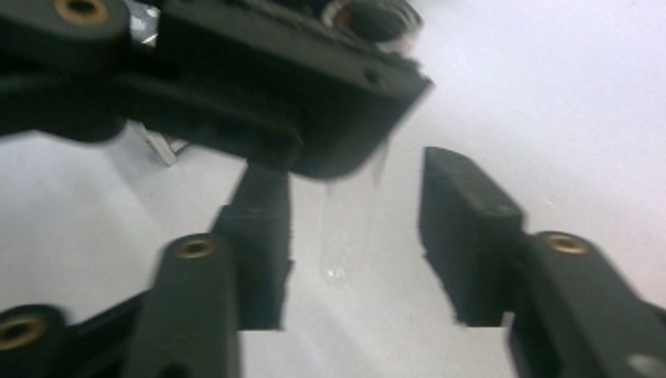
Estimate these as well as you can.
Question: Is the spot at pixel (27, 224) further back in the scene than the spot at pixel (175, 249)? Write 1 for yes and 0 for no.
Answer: 1

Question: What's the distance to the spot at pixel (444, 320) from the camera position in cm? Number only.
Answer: 17.7

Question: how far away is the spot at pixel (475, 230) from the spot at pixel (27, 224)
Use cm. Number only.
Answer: 22.9

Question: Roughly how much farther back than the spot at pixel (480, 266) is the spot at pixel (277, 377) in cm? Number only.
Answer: 8.7

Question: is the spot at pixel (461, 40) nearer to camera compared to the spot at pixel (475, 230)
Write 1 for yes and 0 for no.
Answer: 0

